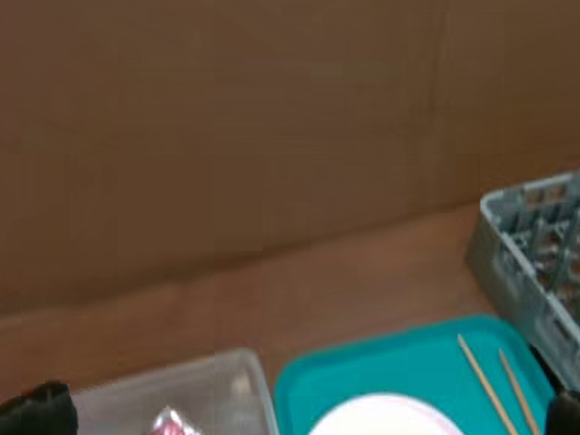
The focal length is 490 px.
depth of pixel (x=191, y=192) - 64 centimeters
measured depth of pixel (x=481, y=85) - 62 centimeters
straight-line distance pixel (x=246, y=346) to pixel (x=213, y=243) - 16 centimeters
depth reading for pixel (x=9, y=378) - 65 centimeters
pixel (x=246, y=346) distance from lens - 63 centimeters
depth at pixel (x=213, y=243) - 71 centimeters
pixel (x=248, y=224) observed depth - 70 centimeters
